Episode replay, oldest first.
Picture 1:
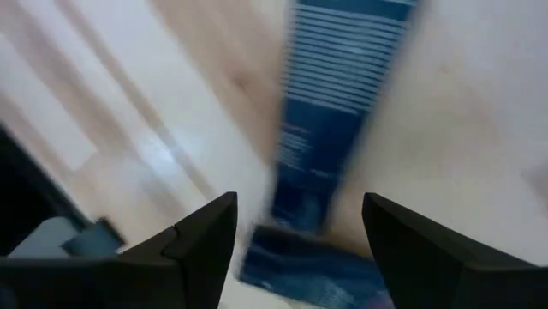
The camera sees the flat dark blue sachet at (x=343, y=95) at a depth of 9.7 centimetres.
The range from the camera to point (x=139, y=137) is 14.9 centimetres.
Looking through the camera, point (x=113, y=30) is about 12.8 centimetres away.
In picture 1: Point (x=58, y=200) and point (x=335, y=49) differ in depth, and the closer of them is point (x=335, y=49).
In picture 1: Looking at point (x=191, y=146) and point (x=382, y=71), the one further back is point (x=191, y=146).
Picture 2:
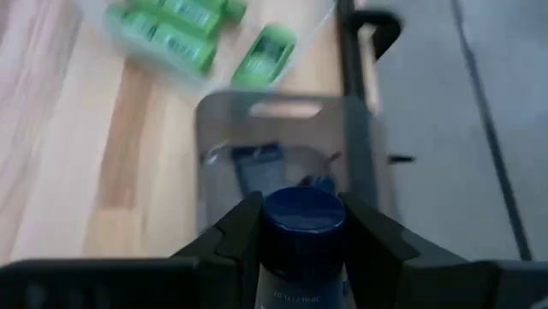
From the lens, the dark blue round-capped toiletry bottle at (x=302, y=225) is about 8.1 centimetres away.
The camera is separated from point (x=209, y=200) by 24.5 centimetres.
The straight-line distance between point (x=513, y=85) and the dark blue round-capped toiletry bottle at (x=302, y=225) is 235.1 centimetres.
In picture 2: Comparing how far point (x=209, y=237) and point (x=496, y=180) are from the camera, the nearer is point (x=209, y=237).
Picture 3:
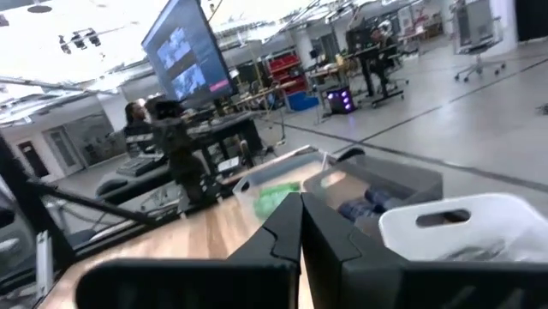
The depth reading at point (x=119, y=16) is 364.0 centimetres.
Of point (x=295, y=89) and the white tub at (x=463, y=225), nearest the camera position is the white tub at (x=463, y=225).
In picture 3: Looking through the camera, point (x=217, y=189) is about 78.9 centimetres away.
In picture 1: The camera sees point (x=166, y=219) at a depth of 16.8 centimetres.
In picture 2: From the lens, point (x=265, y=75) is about 27.8 centimetres away.
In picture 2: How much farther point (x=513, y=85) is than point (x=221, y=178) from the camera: 153.0 centimetres.
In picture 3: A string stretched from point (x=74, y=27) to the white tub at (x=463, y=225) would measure 458.8 centimetres.
